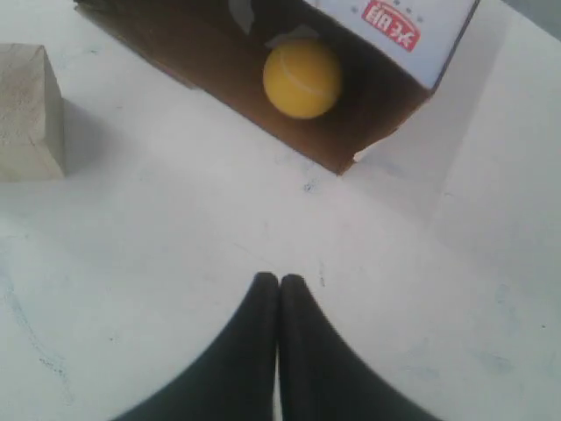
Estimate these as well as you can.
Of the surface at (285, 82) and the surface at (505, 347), the surface at (285, 82) is higher.
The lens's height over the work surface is 29 cm.
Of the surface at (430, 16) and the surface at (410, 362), the surface at (430, 16) is higher.
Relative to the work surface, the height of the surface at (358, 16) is 13 cm.
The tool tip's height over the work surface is 17 cm.
